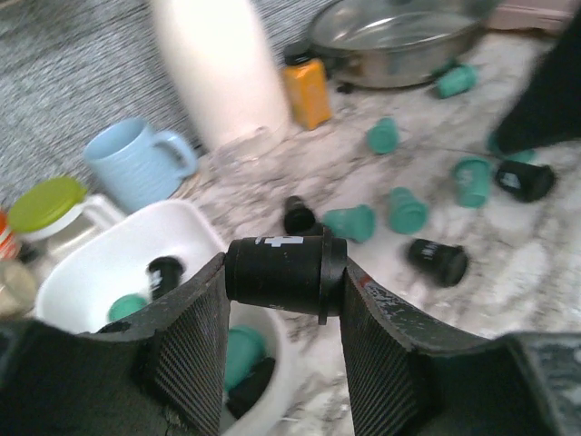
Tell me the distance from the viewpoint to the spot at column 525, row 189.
The camera is 31.4 cm from the spot at column 525, row 189.
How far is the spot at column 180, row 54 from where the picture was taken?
The spot at column 180, row 54 sits about 38.7 cm away.
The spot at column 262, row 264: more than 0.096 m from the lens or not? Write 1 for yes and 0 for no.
1
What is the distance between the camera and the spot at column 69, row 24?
It's 42.5 cm away.
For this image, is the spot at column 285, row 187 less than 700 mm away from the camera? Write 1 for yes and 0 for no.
1
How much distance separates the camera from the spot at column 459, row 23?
Looks like 52.9 cm.
